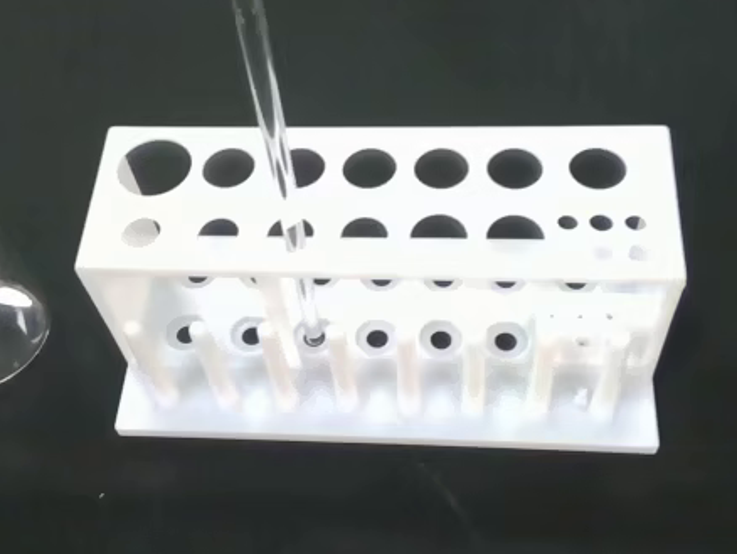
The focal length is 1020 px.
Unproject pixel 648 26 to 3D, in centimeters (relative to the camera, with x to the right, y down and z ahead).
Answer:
(15.0, -13.5, 55.8)

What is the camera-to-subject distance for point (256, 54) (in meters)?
0.291

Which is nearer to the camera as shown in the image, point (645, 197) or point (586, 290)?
point (645, 197)

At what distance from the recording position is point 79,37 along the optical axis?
1.903 ft

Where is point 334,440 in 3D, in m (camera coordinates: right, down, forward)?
(-0.015, 0.069, 0.434)

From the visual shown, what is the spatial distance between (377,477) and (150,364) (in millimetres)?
105

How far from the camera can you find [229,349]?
45.8 centimetres

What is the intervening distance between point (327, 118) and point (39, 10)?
0.192 metres

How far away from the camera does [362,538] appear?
1.359 feet

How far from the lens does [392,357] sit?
0.448 metres

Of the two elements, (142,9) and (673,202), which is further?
(142,9)

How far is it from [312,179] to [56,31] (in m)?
0.243

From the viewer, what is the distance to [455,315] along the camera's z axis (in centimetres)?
46.1

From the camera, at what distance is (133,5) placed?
0.591 m

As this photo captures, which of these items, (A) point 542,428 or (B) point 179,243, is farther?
(A) point 542,428

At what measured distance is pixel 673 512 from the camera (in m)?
0.414

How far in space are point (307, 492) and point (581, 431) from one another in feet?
0.381

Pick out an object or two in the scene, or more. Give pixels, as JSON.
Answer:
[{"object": "white test tube rack", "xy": [379, 280]}]
